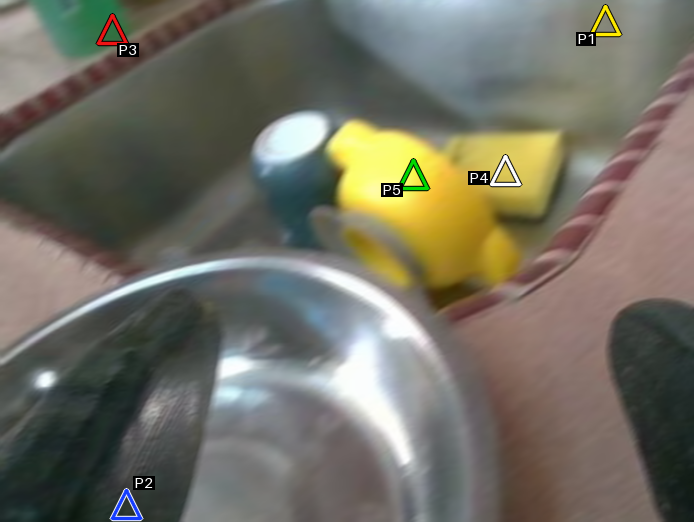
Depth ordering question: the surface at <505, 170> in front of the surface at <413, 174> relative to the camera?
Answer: No
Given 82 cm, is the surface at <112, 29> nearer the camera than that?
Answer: Yes
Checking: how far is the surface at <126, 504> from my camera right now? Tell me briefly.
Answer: Approximately 6.6 cm.
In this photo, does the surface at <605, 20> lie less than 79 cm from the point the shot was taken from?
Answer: Yes
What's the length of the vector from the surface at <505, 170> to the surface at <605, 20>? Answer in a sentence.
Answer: My estimate is 11.8 cm.
